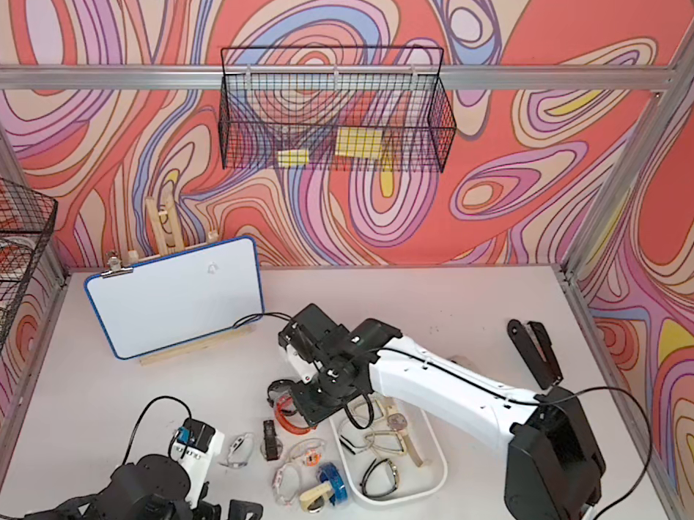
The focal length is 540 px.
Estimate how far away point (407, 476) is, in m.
0.913
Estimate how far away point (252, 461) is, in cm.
94.1
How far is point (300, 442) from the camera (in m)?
0.950
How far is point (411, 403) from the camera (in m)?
0.616
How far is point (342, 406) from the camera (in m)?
0.795
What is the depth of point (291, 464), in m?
0.916
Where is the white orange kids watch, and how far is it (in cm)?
(313, 458), 91.9 cm
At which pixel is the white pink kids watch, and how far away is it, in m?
(284, 482), 0.905 m
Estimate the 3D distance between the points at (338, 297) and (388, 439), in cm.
41.6
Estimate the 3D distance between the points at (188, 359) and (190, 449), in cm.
48.9
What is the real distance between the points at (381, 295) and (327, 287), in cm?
12.6
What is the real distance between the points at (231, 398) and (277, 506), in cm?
21.5
